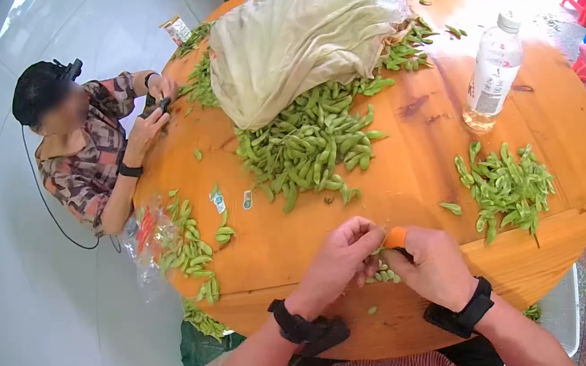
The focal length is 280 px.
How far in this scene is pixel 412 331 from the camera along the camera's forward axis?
0.313m

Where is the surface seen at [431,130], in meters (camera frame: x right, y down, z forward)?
(0.223, -0.091, 0.407)

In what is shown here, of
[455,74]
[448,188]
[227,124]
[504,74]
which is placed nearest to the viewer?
[504,74]

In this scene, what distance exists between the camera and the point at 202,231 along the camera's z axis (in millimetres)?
485

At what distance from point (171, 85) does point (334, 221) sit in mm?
524

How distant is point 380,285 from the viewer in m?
0.345

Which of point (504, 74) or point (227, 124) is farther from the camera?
point (227, 124)

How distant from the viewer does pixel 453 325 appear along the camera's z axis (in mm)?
254

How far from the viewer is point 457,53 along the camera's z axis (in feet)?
1.469

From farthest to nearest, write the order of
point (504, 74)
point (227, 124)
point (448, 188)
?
point (227, 124) → point (448, 188) → point (504, 74)

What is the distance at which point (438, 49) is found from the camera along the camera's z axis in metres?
0.467

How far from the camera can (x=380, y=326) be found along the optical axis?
1.071 ft

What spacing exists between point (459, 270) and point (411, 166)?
7.49 inches

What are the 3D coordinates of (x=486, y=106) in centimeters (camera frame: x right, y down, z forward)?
(27.0, -11.8, 31.4)

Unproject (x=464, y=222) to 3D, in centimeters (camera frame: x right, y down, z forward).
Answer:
(23.9, 5.4, 33.2)

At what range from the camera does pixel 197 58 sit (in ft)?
2.460

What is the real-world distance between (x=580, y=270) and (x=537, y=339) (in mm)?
1128

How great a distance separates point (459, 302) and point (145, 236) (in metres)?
0.514

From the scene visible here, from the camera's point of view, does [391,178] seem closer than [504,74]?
No

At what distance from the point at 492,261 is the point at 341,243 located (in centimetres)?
22.1

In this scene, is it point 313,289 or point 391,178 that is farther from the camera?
point 391,178

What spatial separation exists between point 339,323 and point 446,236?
7.32 inches

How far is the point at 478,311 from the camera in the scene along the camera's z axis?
22.0 cm
